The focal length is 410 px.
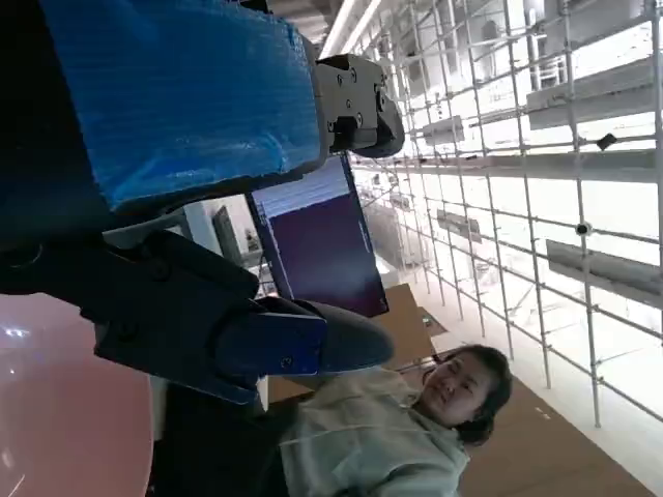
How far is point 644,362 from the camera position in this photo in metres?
2.685

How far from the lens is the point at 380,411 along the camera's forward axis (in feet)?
3.474

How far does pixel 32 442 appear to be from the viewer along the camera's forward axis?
28.1 cm

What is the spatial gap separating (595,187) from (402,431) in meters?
2.556

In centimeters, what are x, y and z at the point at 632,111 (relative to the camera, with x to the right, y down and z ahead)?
(176.6, -81.8, 235.0)

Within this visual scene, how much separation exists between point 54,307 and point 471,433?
106.0 centimetres

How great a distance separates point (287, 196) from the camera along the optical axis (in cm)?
127.4

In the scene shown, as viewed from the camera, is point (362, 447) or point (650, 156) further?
point (650, 156)

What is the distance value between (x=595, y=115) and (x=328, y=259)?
2299mm

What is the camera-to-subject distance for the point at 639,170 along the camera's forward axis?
7.799ft

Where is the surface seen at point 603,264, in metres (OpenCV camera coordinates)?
(1.912, 0.094, 2.817)

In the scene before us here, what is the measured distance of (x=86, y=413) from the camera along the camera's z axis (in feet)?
1.011

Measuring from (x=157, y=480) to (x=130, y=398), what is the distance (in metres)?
0.710

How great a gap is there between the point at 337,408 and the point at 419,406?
0.709 ft

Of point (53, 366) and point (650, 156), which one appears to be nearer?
point (53, 366)

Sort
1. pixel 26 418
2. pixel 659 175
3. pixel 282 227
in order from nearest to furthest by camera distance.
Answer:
1. pixel 26 418
2. pixel 282 227
3. pixel 659 175

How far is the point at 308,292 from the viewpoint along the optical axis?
4.508 feet

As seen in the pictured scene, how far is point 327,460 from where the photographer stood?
36.98 inches

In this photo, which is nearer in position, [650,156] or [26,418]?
[26,418]

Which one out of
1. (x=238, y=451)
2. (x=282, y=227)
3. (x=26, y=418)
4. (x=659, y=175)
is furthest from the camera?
(x=659, y=175)

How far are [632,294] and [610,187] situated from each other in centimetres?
71.5

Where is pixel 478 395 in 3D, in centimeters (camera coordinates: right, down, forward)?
(37.0, 36.0, 101.2)

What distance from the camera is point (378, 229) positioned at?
5628 mm
